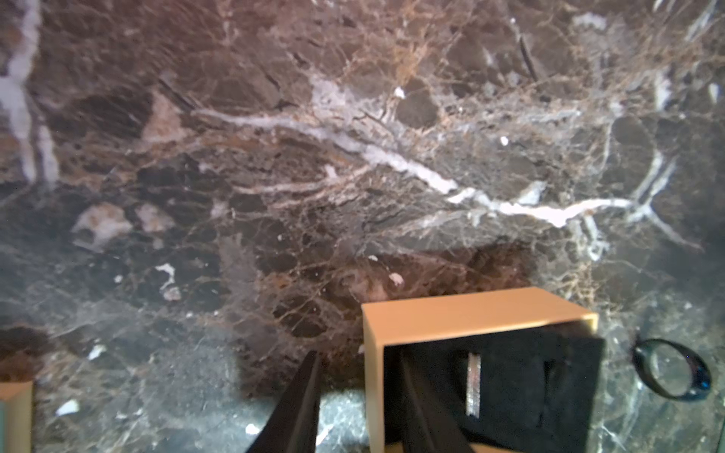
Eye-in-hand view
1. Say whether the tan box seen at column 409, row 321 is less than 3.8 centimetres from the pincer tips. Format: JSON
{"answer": true}
